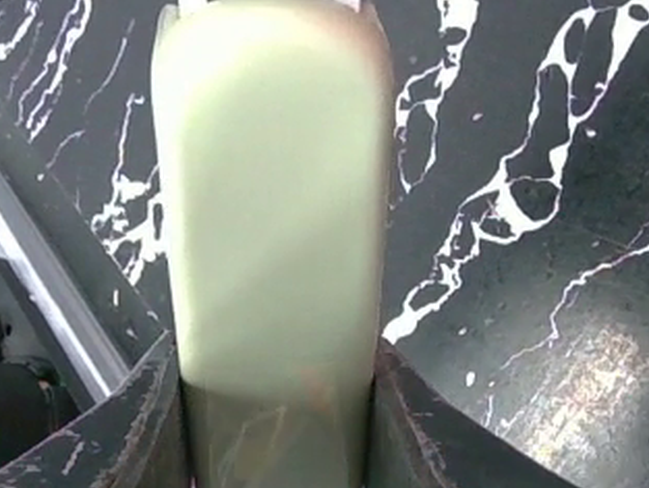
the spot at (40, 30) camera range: 448 mm
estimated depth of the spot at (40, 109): 436 mm
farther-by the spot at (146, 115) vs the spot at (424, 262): 103 mm
